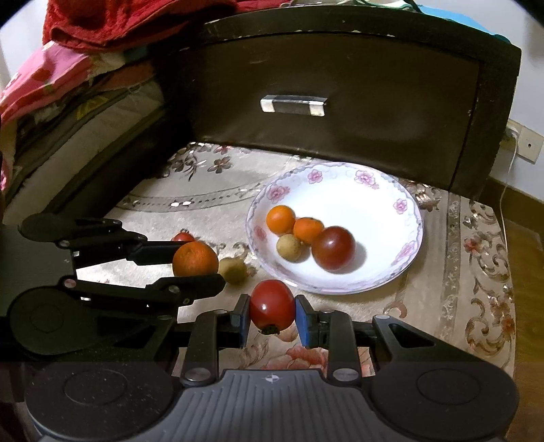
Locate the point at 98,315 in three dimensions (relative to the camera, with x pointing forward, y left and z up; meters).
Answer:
(0.088, 0.078, -0.033)

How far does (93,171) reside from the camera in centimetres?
33.1

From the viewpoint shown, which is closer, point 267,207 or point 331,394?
point 331,394

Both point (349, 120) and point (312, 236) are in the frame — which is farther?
point (349, 120)

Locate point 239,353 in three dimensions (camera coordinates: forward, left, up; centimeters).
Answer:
(20.2, 3.0, -9.8)

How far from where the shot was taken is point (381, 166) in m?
0.308

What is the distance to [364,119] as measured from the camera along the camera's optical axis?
27.3 centimetres

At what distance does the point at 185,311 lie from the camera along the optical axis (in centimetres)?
23.4

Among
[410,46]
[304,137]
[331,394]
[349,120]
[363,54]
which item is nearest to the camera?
[331,394]

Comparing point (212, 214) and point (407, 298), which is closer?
point (407, 298)

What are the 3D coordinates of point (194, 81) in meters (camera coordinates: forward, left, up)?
(0.340, 0.130, 0.260)

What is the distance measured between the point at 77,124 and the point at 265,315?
41.1 cm

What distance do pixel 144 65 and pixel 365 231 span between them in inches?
17.93

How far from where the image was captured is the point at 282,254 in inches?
9.34

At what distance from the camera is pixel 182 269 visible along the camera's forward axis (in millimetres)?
163

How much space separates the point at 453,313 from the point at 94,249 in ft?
0.961

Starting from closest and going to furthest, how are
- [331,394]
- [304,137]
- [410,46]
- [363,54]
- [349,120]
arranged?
[331,394], [410,46], [363,54], [349,120], [304,137]

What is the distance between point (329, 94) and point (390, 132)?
0.288ft

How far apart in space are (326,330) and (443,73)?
276 millimetres

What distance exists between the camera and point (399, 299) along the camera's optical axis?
20.6 cm

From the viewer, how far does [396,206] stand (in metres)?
0.253

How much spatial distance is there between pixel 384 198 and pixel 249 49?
258 millimetres

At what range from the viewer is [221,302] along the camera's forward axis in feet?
0.780
